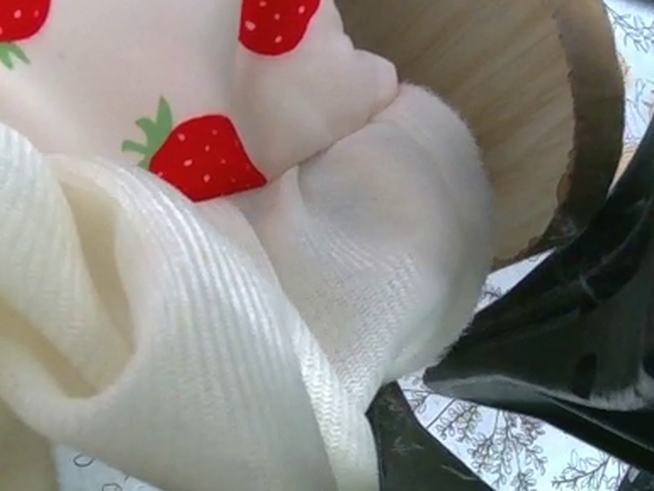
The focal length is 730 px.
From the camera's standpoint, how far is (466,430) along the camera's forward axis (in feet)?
0.851

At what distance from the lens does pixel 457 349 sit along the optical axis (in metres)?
0.170

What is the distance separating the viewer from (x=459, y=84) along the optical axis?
13.3cm

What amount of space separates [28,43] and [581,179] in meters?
0.086

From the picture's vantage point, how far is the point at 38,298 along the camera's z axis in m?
0.077

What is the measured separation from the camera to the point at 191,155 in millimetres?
105

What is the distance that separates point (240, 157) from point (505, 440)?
196 mm

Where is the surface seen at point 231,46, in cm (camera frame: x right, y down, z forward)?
(-1.3, -2.8, 10.6)

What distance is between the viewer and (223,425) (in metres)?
0.073

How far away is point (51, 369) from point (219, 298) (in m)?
0.021

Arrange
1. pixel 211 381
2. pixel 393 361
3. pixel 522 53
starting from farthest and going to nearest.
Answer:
pixel 522 53, pixel 393 361, pixel 211 381

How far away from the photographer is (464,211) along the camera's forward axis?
10.6 centimetres

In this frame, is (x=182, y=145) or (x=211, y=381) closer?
(x=211, y=381)

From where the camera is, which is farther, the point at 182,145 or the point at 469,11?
the point at 469,11

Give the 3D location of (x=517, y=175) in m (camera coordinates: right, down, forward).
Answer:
(0.033, -0.012, 0.126)

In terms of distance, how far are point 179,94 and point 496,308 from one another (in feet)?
0.280

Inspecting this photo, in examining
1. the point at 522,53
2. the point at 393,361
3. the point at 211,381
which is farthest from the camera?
the point at 522,53

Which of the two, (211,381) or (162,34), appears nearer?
(211,381)

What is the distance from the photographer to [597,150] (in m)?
0.119

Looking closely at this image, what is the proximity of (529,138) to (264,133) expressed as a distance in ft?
0.151

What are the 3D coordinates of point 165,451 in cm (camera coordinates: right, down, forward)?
(-1.6, 2.1, 7.4)

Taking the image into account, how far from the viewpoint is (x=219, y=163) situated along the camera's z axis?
4.17 inches

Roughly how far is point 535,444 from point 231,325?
22.4 centimetres
